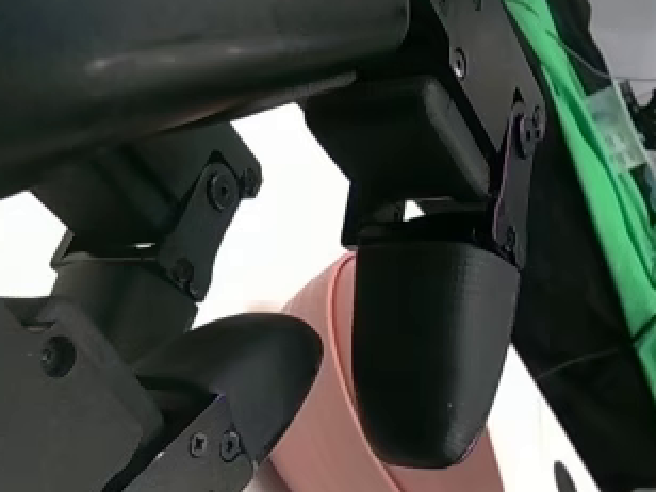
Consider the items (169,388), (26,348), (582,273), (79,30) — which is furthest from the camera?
(582,273)

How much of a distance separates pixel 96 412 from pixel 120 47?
0.044 meters

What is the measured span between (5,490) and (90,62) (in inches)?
1.71

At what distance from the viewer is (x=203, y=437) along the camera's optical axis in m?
0.111

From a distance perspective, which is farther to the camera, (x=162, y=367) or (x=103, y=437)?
(x=162, y=367)

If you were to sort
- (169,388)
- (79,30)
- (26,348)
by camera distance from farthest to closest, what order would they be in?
(169,388)
(26,348)
(79,30)

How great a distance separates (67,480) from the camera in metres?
0.092

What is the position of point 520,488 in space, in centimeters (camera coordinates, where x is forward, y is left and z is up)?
(60.3, -14.1, -17.8)

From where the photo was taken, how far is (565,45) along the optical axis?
46.60 inches

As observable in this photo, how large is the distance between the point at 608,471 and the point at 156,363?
1.167 meters

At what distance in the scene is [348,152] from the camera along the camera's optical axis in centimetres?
13.2

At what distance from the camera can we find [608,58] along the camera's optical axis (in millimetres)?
2004

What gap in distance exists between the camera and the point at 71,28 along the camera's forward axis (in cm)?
6.6

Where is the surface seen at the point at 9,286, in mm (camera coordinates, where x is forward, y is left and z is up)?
(260, 93, -12)

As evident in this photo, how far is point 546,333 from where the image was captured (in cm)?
107.4

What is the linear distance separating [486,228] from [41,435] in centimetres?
7.5

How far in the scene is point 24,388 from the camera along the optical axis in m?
0.087

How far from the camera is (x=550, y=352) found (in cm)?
108.7

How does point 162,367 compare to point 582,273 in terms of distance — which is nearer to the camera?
point 162,367

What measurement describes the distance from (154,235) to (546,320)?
0.985 metres

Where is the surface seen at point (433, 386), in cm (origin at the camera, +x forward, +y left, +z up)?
(13.0, -1.6, -2.2)

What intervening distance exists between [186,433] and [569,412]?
43.15 inches

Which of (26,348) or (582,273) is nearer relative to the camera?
(26,348)
